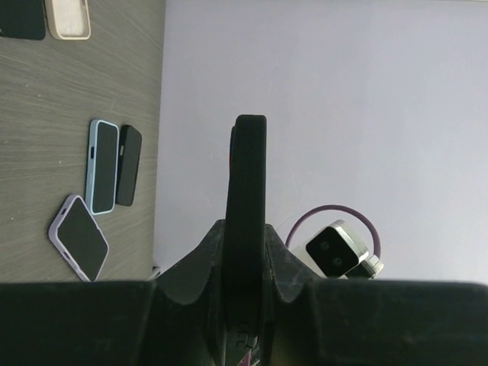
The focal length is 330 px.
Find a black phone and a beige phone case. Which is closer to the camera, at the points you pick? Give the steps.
Black phone: pixel (129, 136), depth: about 62.2 cm
Beige phone case: pixel (68, 14), depth: about 43.0 cm
Depths: 43.0 < 62.2
Closer: beige phone case
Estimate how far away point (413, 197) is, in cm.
81.4
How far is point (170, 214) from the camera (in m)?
0.857
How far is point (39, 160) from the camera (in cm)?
40.8
